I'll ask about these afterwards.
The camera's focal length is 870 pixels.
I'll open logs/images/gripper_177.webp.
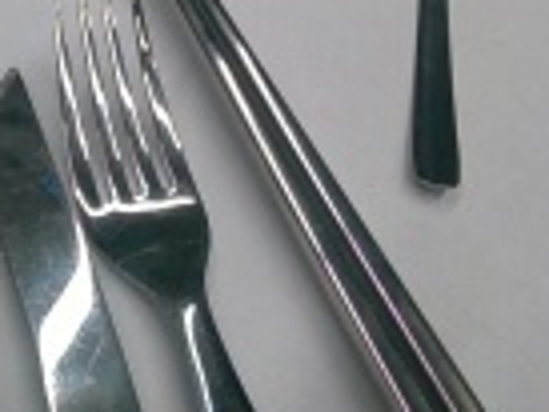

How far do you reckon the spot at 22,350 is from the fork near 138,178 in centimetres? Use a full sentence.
The distance separating the spot at 22,350 and the fork near 138,178 is roughly 4.2 centimetres.
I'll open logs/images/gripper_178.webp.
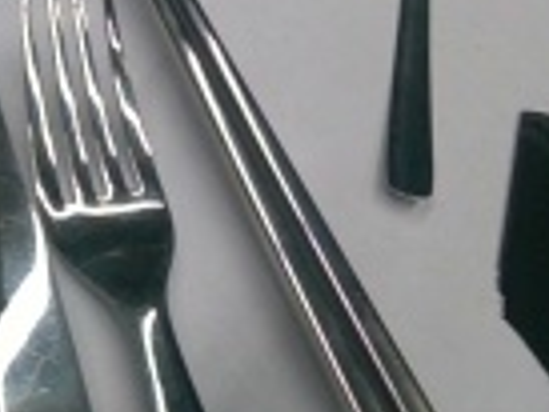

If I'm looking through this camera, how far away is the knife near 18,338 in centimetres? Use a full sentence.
The camera sees the knife near 18,338 at a depth of 14.7 centimetres.
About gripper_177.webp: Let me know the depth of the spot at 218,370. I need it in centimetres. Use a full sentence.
The spot at 218,370 appears at a camera distance of 15.6 centimetres.
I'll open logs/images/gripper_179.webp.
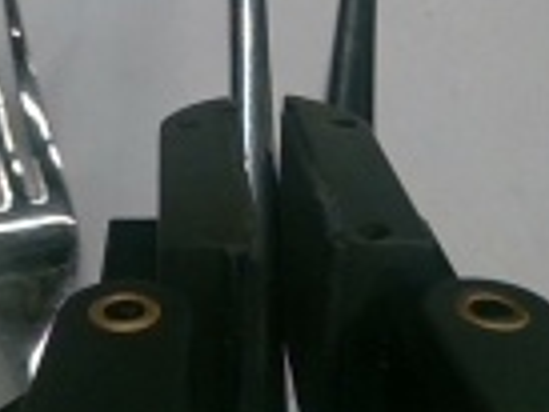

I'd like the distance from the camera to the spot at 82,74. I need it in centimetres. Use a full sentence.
The z-distance from the camera to the spot at 82,74 is 16.8 centimetres.
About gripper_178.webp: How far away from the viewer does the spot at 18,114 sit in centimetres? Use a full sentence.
Seen from the camera, the spot at 18,114 lies at a depth of 17.9 centimetres.
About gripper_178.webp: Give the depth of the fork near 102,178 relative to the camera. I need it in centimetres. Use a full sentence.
The range from the camera to the fork near 102,178 is 17.1 centimetres.
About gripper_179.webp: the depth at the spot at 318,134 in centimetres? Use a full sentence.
The camera sees the spot at 318,134 at a depth of 9.6 centimetres.
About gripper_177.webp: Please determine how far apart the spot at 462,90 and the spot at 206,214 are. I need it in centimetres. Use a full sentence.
The 3D distance between the spot at 462,90 and the spot at 206,214 comes to 7.7 centimetres.
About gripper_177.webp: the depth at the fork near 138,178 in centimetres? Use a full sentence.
The picture puts the fork near 138,178 at a depth of 17.6 centimetres.
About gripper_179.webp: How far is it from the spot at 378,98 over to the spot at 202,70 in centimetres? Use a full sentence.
In the real scene, the spot at 378,98 and the spot at 202,70 are separated by 3.8 centimetres, point to point.
